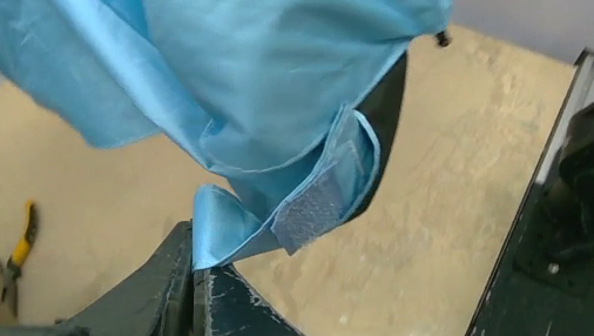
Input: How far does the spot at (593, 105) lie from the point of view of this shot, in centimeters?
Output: The depth is 54.3 cm.
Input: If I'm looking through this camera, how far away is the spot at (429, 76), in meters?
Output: About 0.765 m.
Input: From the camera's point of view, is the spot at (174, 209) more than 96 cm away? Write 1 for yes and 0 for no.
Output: 0
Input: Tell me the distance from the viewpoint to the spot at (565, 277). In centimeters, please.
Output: Depth: 58.0 cm.
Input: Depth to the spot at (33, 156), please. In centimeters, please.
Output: Maybe 63.1 cm.
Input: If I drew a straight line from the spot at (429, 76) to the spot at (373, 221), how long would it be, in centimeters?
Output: It's about 26.7 cm.
